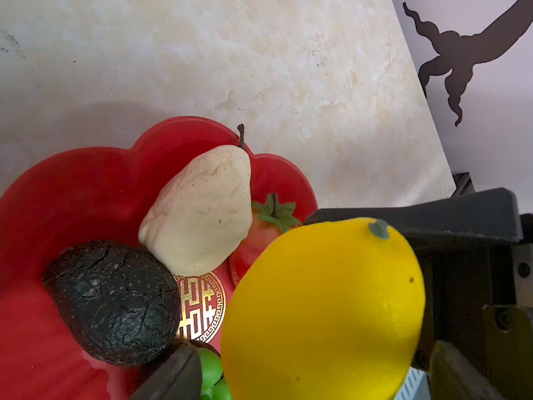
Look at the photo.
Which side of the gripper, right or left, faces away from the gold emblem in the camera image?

right

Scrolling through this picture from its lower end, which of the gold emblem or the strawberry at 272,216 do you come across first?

the gold emblem

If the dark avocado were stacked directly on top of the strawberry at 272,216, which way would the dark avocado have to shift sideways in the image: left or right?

right

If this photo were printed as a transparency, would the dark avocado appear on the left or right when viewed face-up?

left

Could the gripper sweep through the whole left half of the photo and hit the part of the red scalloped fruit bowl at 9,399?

yes

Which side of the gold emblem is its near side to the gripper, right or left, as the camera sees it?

right

